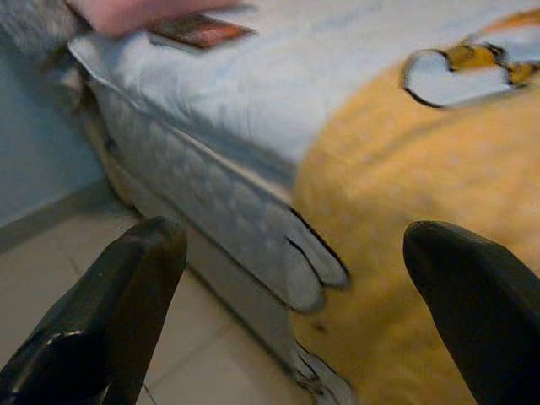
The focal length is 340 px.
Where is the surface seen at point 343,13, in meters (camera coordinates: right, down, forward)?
(0.162, -0.417, 0.759)

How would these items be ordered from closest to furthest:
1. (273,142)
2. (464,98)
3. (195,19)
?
(464,98)
(273,142)
(195,19)

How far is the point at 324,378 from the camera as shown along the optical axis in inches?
18.66

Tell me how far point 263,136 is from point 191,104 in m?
0.159

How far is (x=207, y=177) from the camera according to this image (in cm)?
51.5

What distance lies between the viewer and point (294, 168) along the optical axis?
380 millimetres

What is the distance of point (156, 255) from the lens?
0.258ft

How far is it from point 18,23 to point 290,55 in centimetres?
65.0

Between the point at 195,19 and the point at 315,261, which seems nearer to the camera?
the point at 315,261

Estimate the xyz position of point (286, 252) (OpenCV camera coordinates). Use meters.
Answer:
(0.018, 0.064, 0.416)

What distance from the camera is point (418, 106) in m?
0.347

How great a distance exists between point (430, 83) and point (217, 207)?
1.094ft

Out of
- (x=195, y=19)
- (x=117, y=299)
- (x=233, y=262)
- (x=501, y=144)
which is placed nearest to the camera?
(x=117, y=299)

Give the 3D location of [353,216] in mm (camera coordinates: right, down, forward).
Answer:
(72, 14, 302)

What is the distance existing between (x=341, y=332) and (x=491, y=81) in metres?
0.308

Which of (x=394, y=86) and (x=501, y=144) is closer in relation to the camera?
(x=501, y=144)

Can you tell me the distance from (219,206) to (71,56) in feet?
2.073

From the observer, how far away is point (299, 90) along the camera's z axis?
1.461 feet

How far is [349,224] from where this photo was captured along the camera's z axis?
30.4cm

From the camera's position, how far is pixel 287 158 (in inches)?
15.34

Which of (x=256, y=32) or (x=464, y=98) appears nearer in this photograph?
(x=464, y=98)

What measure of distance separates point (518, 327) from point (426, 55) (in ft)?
1.488

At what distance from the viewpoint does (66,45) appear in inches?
31.88
